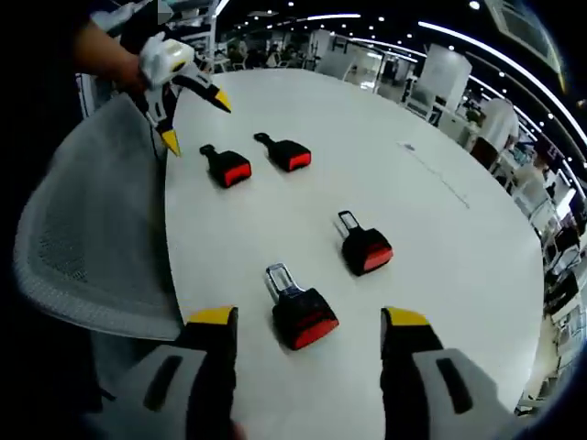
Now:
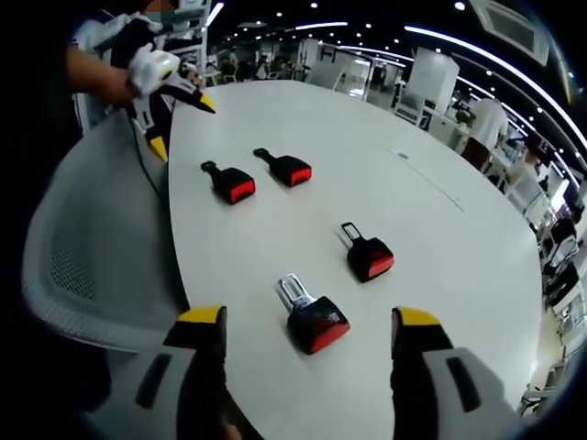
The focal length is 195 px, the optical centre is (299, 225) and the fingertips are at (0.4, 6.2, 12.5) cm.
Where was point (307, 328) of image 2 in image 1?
[293, 321]
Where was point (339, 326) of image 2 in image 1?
[327, 322]
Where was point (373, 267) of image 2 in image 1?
[369, 259]
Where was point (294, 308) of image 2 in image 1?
[281, 299]
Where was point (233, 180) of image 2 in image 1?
[229, 162]
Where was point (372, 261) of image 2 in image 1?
[368, 253]
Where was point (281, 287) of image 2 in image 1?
[268, 276]
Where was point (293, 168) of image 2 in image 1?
[293, 152]
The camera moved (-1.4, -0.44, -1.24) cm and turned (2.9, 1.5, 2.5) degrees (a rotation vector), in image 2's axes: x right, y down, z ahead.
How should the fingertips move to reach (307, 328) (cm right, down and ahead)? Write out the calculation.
Same point in image 1: (293, 321)
Lens distortion: too large to triangulate
Estimated depth ≈ 16.3 cm
Right of the camera ≈ 0.8 cm
Down from the camera ≈ 9.6 cm
Offset = (right, down, depth) - fingertips = (0.8, 9.6, 16.3) - (0.4, 6.2, 12.5) = (0.4, 3.4, 3.8) cm
Between the fingers? no
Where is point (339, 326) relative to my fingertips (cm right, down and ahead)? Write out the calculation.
Same point in image 1: (327, 322)
Lens distortion: too large to triangulate
Estimated depth ≈ 16.6 cm
Right of the camera ≈ 3.9 cm
Down from the camera ≈ 9.8 cm
Offset = (right, down, depth) - fingertips = (3.9, 9.8, 16.6) - (0.4, 6.2, 12.5) = (3.5, 3.6, 4.1) cm
Between the fingers? no
